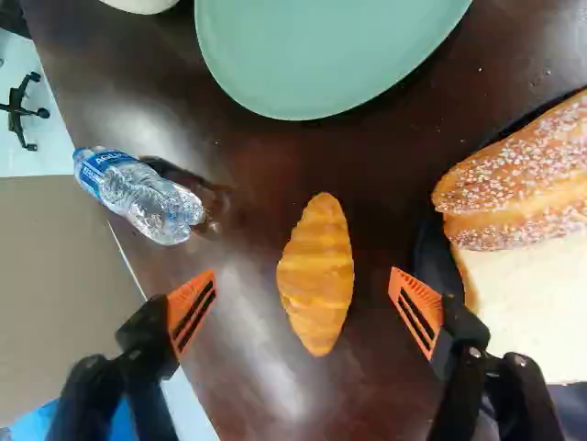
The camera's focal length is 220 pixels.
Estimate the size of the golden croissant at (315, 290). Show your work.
Real size ≈ 13.7 cm
Edge pixels: (315, 197), (315, 356)
Apparent size = 356 − 197 = 159 px
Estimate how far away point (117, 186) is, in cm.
22.4
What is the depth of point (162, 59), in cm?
25.4
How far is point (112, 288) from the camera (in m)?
0.49
